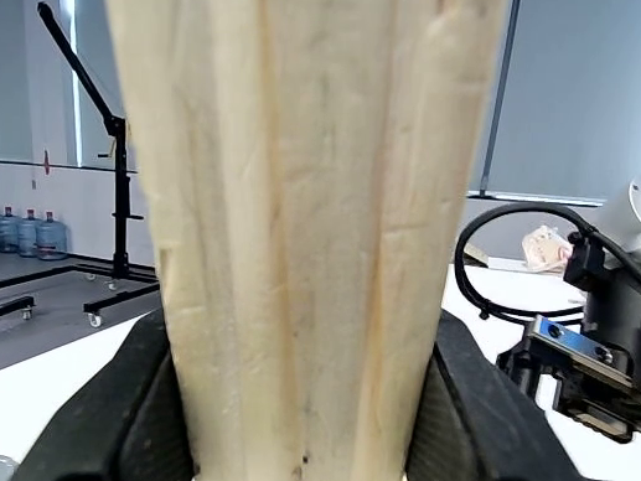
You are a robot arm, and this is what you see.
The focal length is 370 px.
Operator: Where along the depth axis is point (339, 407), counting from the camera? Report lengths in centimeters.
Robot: 6.3 cm.
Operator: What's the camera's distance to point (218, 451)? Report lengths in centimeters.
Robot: I'd say 6.6 cm.
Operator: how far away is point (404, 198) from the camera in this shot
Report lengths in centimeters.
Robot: Maybe 5.4 cm.
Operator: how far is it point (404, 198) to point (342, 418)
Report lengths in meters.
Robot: approx 0.039 m
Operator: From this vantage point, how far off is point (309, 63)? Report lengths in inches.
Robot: Point (309, 63) sits about 1.9 in away.
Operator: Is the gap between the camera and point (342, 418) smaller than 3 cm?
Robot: no
